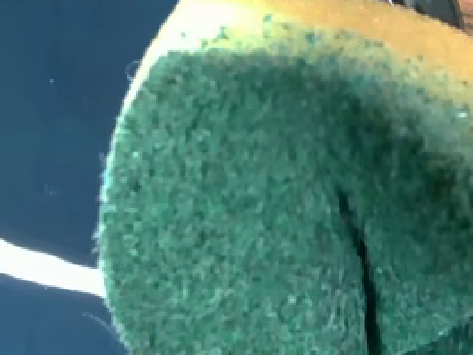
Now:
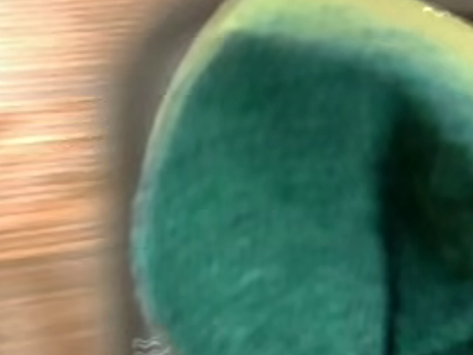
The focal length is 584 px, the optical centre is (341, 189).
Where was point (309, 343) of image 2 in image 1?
moved
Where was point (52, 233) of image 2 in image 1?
out of view
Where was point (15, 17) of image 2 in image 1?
out of view
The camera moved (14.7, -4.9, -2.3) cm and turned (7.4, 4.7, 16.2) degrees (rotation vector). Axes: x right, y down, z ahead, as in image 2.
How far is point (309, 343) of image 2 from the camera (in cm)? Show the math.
Same point in image 1: it moved, so can't triangulate
Depth by eye: about 6.3 cm
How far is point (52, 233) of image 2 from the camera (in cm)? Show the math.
Same point in image 1: out of view, so can't triangulate
Depth by eye: about 19.8 cm
